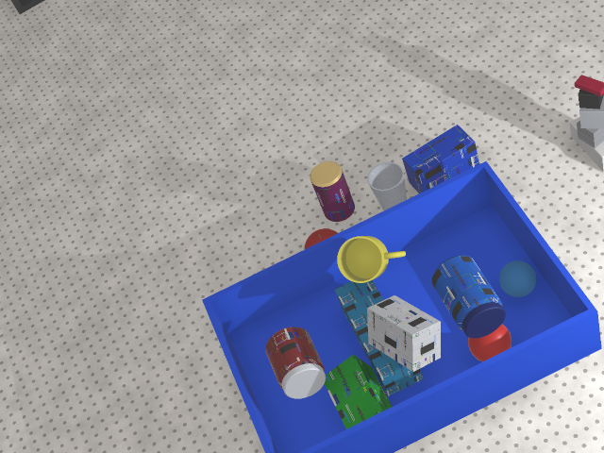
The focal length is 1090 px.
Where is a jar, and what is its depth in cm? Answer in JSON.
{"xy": [295, 362], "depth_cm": 189.5}
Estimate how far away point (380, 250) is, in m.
1.934
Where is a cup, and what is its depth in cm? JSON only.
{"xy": [388, 184], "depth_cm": 222.5}
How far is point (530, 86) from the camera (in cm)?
233.7
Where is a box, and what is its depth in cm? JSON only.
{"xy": [441, 159], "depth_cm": 217.2}
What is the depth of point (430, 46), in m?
2.494
